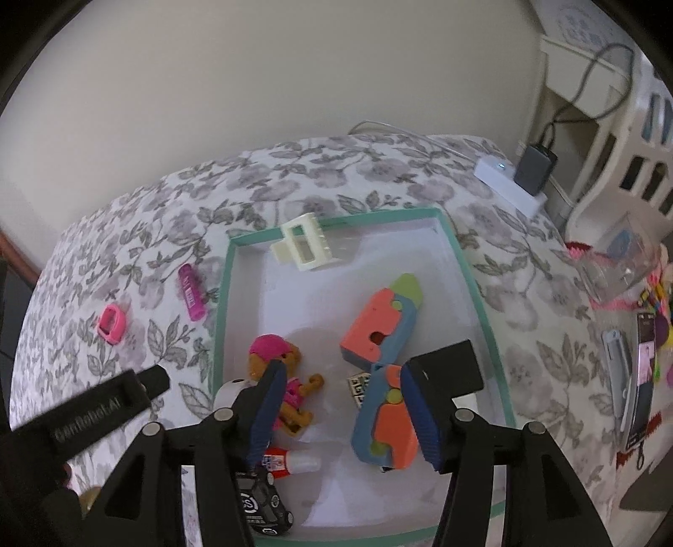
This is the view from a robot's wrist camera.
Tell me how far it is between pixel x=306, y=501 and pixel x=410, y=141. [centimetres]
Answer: Best guess: 51.3 centimetres.
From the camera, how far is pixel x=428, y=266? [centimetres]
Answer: The camera is 25.2 centimetres from pixel x=428, y=266.
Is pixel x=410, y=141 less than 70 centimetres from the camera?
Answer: yes
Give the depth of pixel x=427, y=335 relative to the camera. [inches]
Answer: The camera is 8.6 inches from pixel x=427, y=335.
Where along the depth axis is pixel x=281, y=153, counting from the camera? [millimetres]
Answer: The camera is 392 millimetres from pixel x=281, y=153.
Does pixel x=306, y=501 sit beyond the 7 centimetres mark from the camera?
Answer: yes
